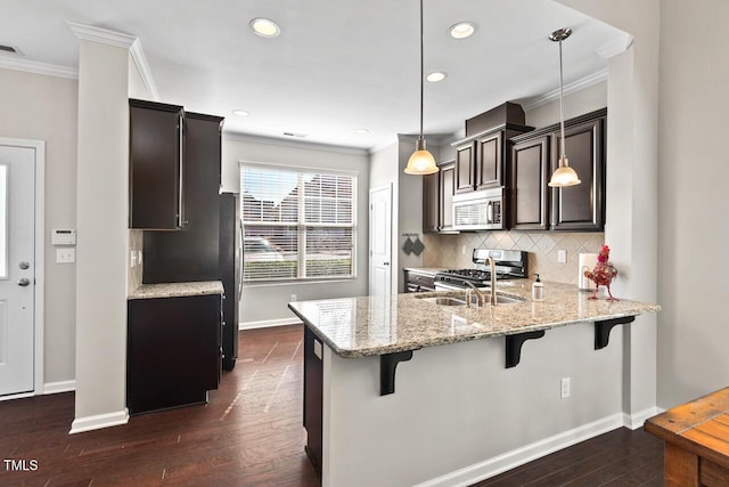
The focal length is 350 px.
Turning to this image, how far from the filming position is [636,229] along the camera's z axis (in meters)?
2.46

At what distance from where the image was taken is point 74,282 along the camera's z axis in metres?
3.08

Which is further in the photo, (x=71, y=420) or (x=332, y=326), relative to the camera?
(x=71, y=420)

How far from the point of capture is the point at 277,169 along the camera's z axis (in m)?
5.22

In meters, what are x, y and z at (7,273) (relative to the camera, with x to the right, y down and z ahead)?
(-2.92, 0.24, 2.88)

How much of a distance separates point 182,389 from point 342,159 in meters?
3.99

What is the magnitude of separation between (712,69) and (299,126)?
3.86 m

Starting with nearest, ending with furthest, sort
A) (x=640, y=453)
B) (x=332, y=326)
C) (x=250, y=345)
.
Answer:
1. (x=332, y=326)
2. (x=640, y=453)
3. (x=250, y=345)

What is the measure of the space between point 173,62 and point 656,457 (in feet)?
14.4

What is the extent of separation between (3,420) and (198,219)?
1977mm

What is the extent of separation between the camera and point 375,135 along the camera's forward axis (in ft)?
16.1

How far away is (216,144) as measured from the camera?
3.28 meters

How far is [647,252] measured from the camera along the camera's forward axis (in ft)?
8.26

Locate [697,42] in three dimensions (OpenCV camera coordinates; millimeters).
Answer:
(2251, -1354, 2381)

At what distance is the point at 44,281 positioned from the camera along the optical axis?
2.98 m

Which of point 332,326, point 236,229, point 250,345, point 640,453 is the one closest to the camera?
point 332,326

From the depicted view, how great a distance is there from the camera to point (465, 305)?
2439 mm

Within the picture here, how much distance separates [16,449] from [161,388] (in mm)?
808

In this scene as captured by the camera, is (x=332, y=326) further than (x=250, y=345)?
No

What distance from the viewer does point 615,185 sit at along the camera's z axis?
254 cm

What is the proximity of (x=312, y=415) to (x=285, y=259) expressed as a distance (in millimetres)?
3476

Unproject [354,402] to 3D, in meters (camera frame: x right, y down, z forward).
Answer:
(-0.04, 0.73, 1.62)

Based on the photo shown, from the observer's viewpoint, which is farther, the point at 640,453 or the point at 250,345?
the point at 250,345
